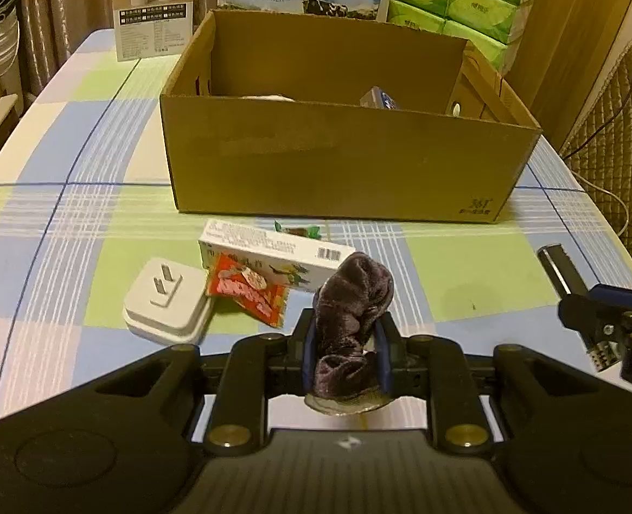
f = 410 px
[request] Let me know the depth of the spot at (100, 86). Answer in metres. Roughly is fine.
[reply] About 0.51 metres.
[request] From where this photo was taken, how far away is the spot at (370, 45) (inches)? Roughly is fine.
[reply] About 18 inches.
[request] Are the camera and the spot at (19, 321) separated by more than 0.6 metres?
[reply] No.
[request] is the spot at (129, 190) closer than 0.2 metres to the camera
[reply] No.
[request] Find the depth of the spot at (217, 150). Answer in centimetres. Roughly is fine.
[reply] About 33 centimetres.
